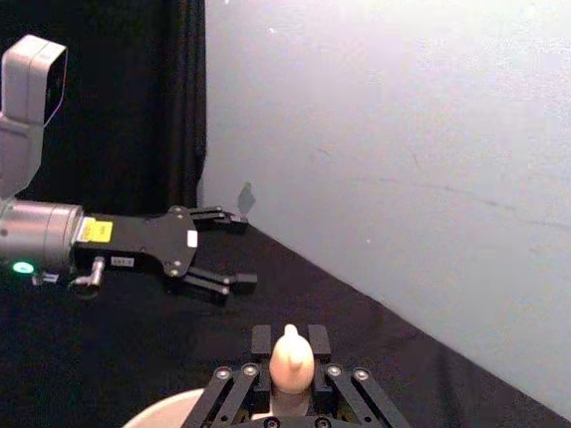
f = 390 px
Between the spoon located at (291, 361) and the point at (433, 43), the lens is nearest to the spoon located at (291, 361).
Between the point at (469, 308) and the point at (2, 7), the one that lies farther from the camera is the point at (2, 7).
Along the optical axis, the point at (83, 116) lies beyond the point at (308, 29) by 0.218m.
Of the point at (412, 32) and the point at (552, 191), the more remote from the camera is the point at (412, 32).
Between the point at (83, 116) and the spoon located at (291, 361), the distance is 0.878m.
